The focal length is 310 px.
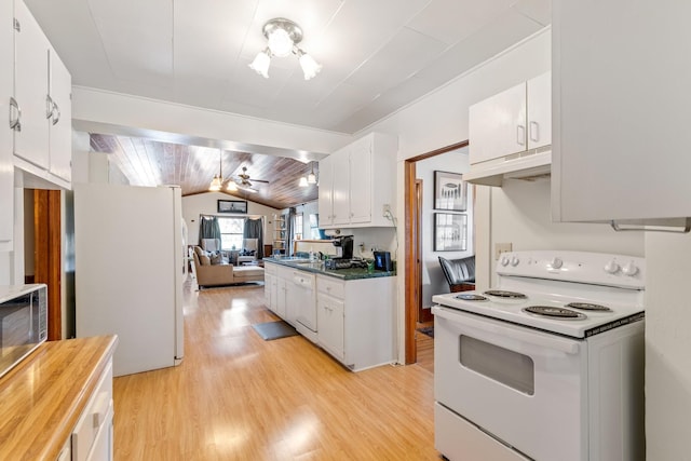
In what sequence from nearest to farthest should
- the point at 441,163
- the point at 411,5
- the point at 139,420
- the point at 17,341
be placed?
the point at 17,341, the point at 411,5, the point at 139,420, the point at 441,163

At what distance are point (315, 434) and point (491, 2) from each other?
2.61 meters

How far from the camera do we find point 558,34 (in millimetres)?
741

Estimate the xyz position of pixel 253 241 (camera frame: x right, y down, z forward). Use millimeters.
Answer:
(-3527, 413, 12000)

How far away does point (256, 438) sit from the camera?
1.89 m

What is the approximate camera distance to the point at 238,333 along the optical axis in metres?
3.90

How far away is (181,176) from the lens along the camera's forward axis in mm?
7914

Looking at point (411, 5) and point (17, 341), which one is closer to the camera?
point (17, 341)

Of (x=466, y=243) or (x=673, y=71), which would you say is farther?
(x=466, y=243)

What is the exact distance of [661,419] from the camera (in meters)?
1.08

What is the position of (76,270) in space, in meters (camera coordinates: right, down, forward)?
(-2.23, 0.33, 2.60)

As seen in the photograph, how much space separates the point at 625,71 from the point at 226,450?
2316 millimetres

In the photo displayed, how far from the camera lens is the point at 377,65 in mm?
2217

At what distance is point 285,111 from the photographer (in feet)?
10.0

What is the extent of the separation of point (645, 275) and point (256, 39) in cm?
229

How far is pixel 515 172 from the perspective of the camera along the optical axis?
1622 millimetres

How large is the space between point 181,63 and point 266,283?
3.50m

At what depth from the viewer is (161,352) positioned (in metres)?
2.85

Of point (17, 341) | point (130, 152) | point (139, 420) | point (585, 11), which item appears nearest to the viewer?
point (585, 11)

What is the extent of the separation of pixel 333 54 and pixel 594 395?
7.32 ft

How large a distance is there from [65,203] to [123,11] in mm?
1729

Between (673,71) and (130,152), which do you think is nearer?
(673,71)

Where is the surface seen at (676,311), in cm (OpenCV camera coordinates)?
(110, 27, 104)
